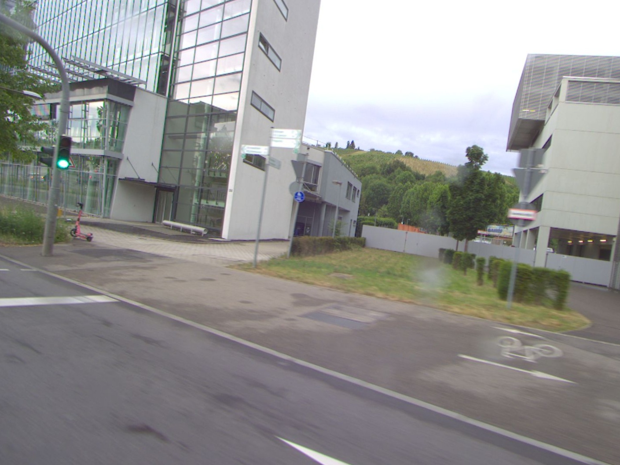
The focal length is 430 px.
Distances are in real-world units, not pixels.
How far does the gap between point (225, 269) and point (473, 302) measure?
21.6 feet

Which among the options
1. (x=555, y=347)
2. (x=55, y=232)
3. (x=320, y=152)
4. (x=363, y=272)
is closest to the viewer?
(x=555, y=347)

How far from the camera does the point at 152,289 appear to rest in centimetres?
888

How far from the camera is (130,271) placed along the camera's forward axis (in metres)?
10.8

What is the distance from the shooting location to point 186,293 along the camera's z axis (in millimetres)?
8842

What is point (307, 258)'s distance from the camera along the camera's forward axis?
1871 centimetres

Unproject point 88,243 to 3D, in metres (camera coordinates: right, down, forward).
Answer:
(-7.39, 0.37, 15.39)

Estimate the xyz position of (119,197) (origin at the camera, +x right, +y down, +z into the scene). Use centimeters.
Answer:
(-1293, -229, 3120)

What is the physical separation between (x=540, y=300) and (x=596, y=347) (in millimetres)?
4944

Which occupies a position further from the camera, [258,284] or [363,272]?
[363,272]

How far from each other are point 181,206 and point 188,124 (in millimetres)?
6015

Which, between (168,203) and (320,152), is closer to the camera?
(168,203)

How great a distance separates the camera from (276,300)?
346 inches

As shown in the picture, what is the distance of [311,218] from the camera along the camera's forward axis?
51.2m

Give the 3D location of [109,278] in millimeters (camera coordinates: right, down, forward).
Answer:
(-4221, 946, 9651)

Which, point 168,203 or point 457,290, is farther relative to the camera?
point 168,203

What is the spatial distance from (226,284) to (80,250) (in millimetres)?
6105

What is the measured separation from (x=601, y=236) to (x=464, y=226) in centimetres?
1771

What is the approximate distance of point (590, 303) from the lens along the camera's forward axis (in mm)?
17079

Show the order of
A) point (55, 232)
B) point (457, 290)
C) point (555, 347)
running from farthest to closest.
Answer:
point (457, 290) > point (55, 232) > point (555, 347)

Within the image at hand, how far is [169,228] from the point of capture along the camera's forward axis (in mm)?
29452

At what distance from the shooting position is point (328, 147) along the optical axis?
46.5m

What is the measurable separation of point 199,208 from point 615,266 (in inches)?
1302
